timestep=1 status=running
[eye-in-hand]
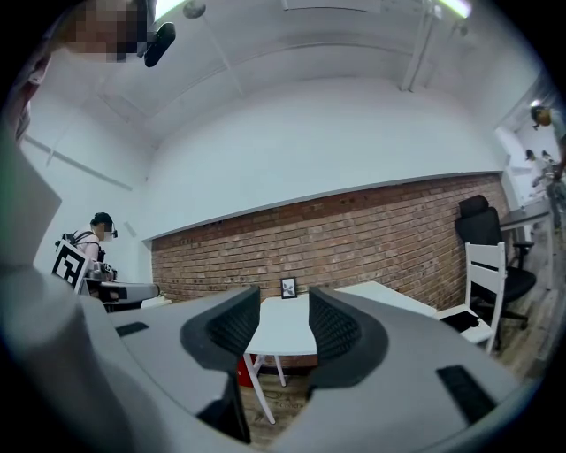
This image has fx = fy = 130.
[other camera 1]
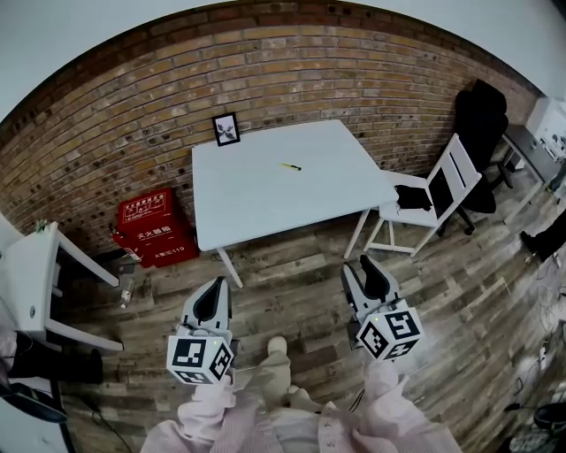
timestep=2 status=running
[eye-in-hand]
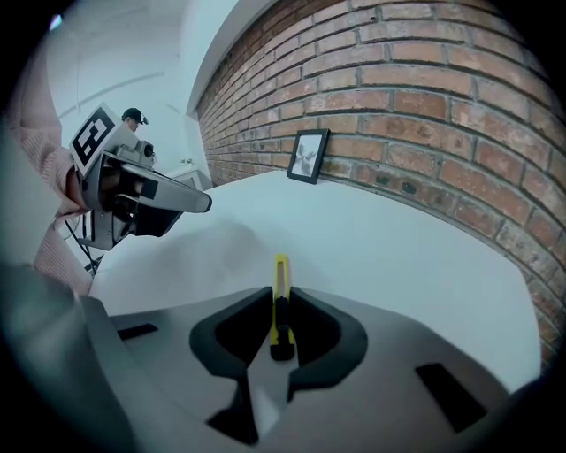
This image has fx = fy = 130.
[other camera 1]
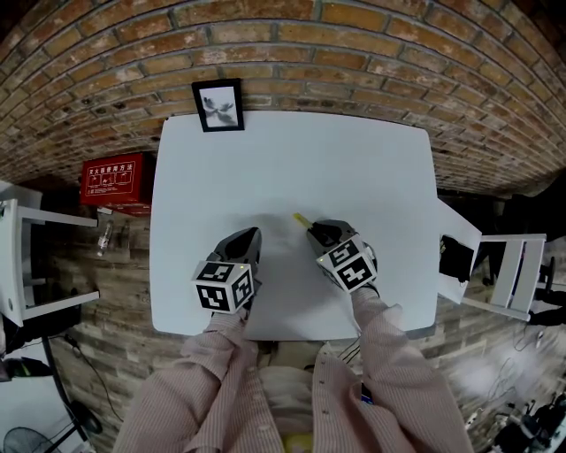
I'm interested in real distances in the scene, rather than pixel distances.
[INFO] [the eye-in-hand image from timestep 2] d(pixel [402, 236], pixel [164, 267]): 0.365 meters
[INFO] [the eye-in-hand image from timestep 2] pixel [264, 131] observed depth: 0.493 meters
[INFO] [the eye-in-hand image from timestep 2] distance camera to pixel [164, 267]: 0.154 meters
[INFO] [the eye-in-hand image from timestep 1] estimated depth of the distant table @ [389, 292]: 0.560 meters
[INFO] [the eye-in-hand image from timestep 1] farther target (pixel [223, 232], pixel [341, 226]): pixel [223, 232]
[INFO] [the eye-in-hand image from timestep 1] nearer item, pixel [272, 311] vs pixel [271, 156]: pixel [272, 311]
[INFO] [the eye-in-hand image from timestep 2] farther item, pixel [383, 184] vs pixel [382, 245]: pixel [383, 184]
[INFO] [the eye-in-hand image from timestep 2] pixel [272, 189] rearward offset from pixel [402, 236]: 0.181 meters
